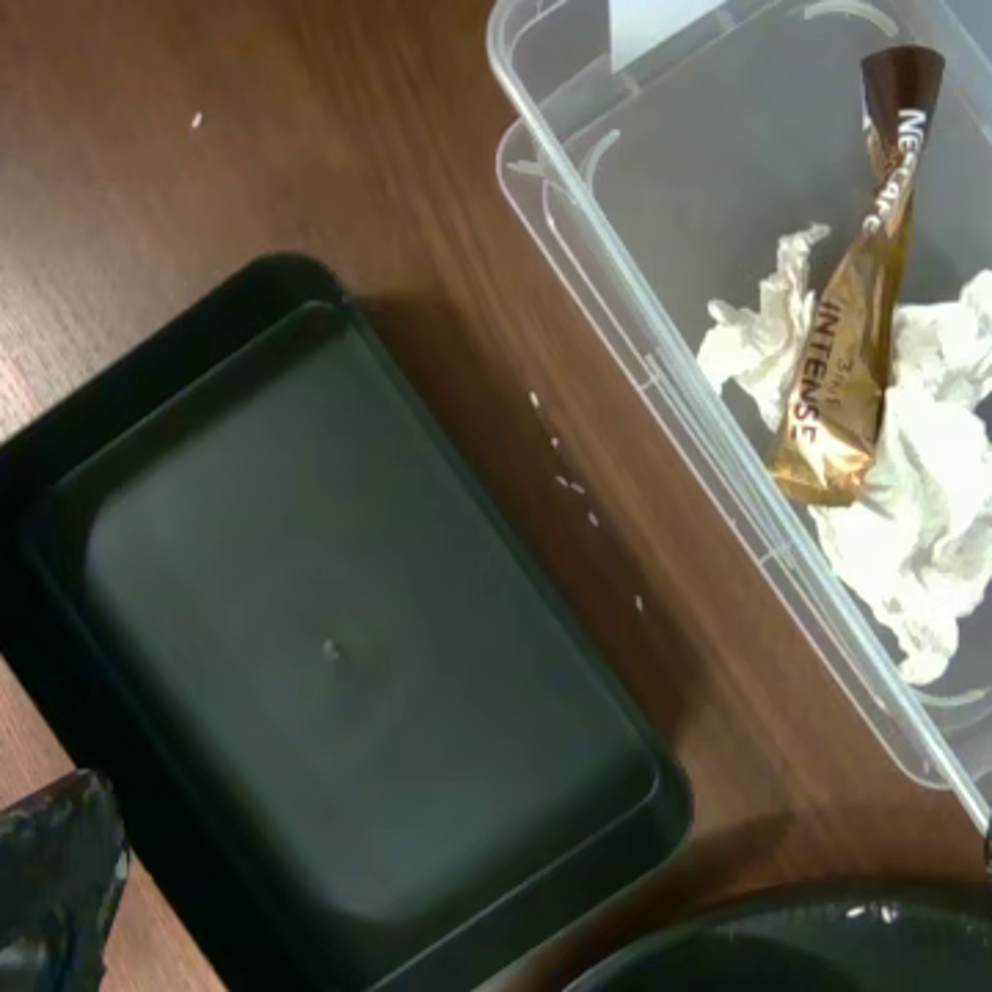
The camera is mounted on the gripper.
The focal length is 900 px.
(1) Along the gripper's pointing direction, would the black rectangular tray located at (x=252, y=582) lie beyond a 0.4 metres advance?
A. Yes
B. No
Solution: B
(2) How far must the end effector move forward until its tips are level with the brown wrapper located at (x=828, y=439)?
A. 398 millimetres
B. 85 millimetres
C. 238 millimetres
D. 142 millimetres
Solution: C
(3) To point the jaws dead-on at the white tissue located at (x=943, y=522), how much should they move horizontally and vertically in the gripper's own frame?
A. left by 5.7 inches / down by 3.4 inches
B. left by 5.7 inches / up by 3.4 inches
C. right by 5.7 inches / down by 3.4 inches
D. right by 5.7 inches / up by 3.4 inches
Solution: C
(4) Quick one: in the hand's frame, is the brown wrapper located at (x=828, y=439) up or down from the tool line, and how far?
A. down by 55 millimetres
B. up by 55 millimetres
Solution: A
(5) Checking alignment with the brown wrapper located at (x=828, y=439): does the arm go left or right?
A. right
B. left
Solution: A
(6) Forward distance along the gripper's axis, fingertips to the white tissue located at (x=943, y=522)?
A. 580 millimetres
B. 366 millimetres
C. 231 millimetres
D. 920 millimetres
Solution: C
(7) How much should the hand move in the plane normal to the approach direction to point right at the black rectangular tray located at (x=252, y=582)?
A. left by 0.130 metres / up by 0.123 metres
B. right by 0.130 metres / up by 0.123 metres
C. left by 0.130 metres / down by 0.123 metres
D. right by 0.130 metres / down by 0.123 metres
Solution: C
